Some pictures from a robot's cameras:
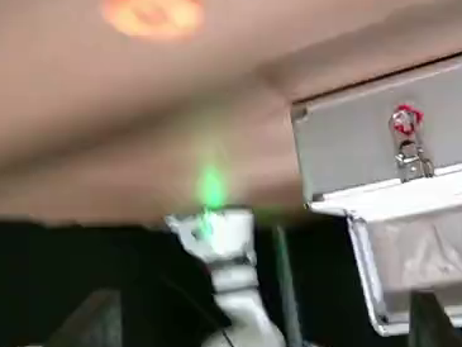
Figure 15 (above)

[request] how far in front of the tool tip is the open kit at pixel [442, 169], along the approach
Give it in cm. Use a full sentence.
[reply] The axial distance from the jaws to the open kit at pixel [442, 169] is 32.7 cm.
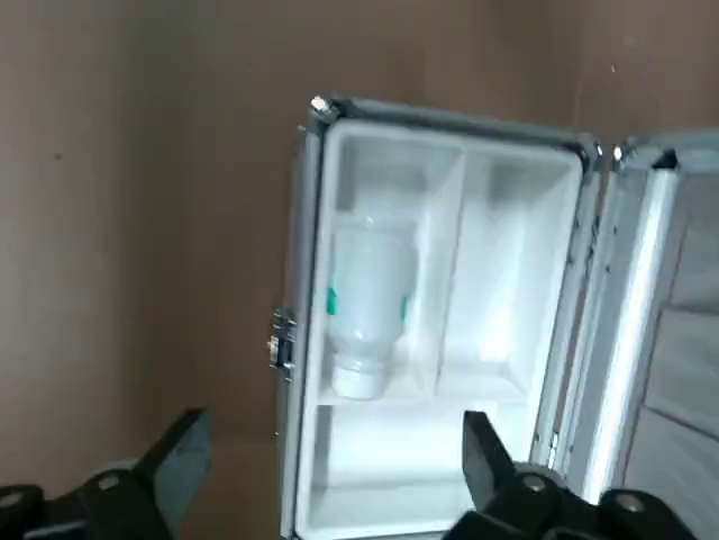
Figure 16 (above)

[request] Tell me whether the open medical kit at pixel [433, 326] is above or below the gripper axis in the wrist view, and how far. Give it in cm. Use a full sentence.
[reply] The gripper-frame vertical offset from the gripper line to the open medical kit at pixel [433, 326] comes out to 0.8 cm up.
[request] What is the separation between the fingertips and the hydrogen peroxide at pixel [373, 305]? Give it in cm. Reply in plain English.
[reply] Distance from the fingertips to the hydrogen peroxide at pixel [373, 305]: 7.5 cm.
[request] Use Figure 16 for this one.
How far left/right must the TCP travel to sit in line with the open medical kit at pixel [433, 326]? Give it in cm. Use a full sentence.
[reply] Measured left/right from the fingertips, the open medical kit at pixel [433, 326] sits 4.9 cm right.
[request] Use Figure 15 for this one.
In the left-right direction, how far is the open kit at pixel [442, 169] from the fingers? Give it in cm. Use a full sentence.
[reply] To line the gripper up with the open kit at pixel [442, 169], it needs to move 14.7 cm right.
